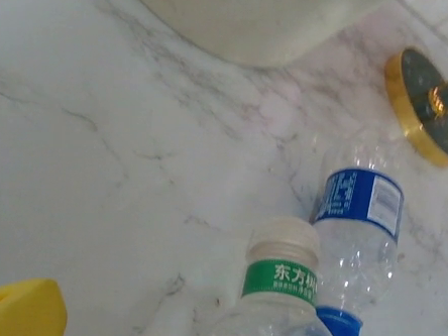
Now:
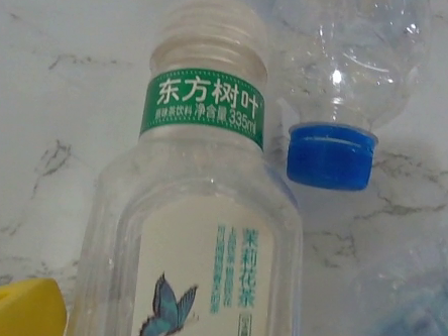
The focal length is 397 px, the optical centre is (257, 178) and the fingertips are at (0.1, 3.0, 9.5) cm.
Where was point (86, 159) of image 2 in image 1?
[192, 290]
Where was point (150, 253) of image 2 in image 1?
out of view
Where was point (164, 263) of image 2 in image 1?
out of view
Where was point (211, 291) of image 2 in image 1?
out of view
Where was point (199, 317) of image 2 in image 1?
out of view
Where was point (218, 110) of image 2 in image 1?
[308, 292]
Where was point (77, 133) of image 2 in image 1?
[190, 271]
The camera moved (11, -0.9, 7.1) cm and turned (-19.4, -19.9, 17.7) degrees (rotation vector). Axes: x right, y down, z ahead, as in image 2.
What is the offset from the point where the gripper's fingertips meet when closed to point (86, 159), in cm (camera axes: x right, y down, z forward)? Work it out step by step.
In image 1: (192, 290)
Lens distortion: small
Corrected for the turn = (192, 290) rotated by (19.4, 19.9, -17.7) degrees = (346, 147)
Parallax in x = 346 − 86 = 260 px
Pixels from centre = 346 − 257 = 89 px
Depth = (focal length × move right − pixels from centre × move ahead) ÷ parallax = (397 × 11 − 89 × 7.1) ÷ 260 = (4367 − 631.9) ÷ 260 = 3735.1 ÷ 260 = 14.4 cm
Right of the camera = (x − centre x) × depth ÷ focal length = (86 − 257) × 14.4 ÷ 397 = -6.2 cm
Down from the camera = (y − centre y) × depth ÷ focal length = (159 − 178) × 14.4 ÷ 397 = -0.7 cm
Offset = (right, down, depth) − fingertips = (-6.2, -0.7, 14.4) − (0.1, 3.0, 9.5) = (-6.3, -3.7, 4.9) cm
Between the fingers? no
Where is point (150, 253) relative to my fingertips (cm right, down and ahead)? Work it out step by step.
In image 1: out of view, so can't triangulate
Depth ≈ 8.7 cm
Right of the camera = (x − centre x) × depth ÷ focal length = (150 − 257) × 8.7 ÷ 397 = -2.3 cm
Down from the camera = (y − centre y) × depth ÷ focal length = (253 − 178) × 8.7 ÷ 397 = 1.6 cm
Offset = (right, down, depth) − fingertips = (-2.3, 1.6, 8.7) − (0.1, 3.0, 9.5) = (-2.4, -1.4, -0.8) cm
Between the fingers? maybe
